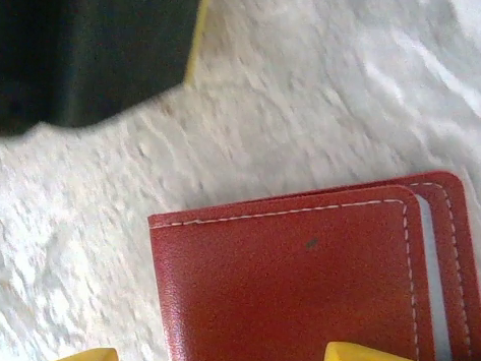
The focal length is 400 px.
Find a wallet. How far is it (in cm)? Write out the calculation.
Location: (267, 280)
Opposite edges: (168, 346), (480, 298)
Size in pixels = sqrt((480 - 168)^2 + (346 - 298)^2) = 316 px
Actual size ≈ 7.8 cm
Distance = focal length * actual size / size in pixels = 400 * 7.8 / 316 = 9.9 cm
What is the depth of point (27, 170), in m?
0.148
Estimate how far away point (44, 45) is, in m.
0.063
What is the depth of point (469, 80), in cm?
9.3
